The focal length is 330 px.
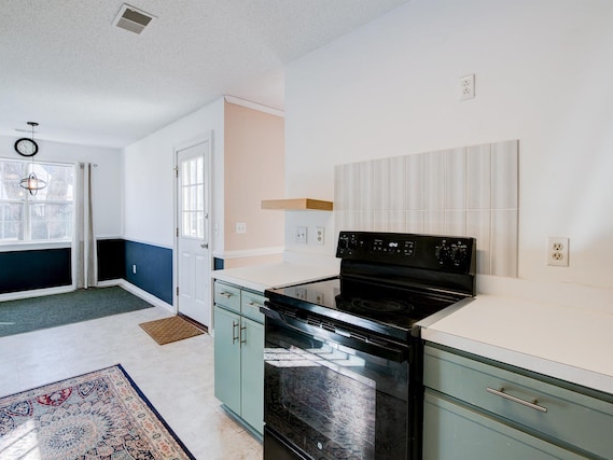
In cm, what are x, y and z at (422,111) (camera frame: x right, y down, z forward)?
(62, -63, 178)

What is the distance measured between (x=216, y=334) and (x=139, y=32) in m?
1.99

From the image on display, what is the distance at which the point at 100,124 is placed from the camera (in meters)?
4.19

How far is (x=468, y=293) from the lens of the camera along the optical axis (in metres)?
1.50

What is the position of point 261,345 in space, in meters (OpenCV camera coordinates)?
(-0.24, 0.60, 1.72)

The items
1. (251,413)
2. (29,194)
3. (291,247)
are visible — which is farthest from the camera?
(29,194)

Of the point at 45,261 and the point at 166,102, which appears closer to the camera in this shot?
the point at 166,102

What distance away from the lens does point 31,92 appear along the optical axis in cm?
310

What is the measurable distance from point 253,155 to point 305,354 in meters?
2.47

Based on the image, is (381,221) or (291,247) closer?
(381,221)

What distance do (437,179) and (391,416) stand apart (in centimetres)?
112

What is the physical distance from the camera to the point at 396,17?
6.18ft

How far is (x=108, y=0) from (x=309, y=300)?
76.2 inches

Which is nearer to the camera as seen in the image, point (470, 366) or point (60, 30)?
point (470, 366)

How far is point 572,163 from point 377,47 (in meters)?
1.22

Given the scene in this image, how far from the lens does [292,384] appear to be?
4.82ft

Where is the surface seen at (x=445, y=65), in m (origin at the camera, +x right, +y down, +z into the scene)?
(0.70, -0.83, 1.70)

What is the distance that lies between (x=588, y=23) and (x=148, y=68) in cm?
275

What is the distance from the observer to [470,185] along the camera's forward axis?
5.21ft

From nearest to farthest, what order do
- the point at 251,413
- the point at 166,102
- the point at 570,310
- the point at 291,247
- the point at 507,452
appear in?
the point at 507,452 < the point at 570,310 < the point at 251,413 < the point at 291,247 < the point at 166,102

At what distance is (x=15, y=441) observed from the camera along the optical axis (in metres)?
1.82

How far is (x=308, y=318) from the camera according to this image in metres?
1.38

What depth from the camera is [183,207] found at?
13.1 feet
